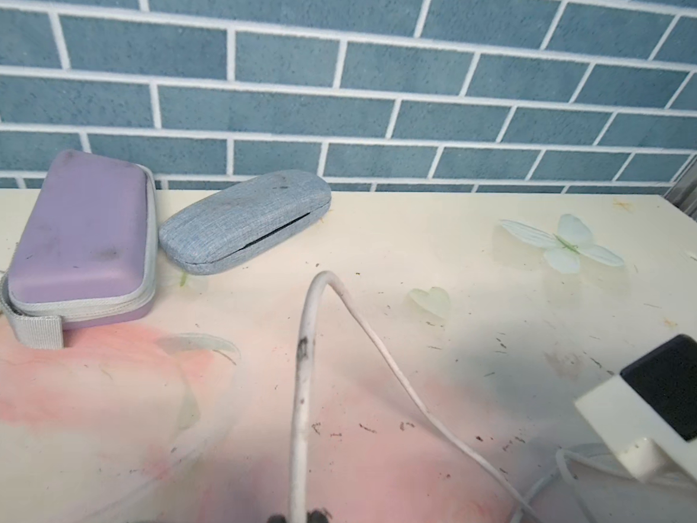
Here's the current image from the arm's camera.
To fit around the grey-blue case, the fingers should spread 2 inches.
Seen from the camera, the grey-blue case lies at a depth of 12 inches.
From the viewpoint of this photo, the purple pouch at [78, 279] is 9 inches away.
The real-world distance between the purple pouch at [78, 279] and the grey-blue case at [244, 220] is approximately 5 inches.
